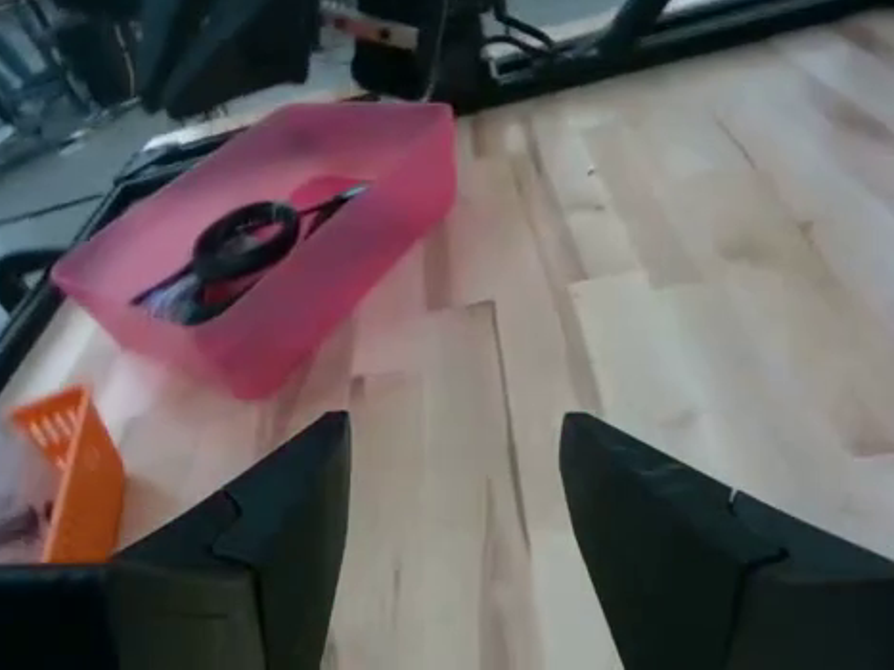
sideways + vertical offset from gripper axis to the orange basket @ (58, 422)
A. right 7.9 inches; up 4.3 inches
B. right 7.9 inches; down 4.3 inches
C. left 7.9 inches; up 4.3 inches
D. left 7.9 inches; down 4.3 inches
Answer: D.
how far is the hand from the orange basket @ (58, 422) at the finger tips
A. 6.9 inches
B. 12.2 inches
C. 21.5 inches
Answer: B.
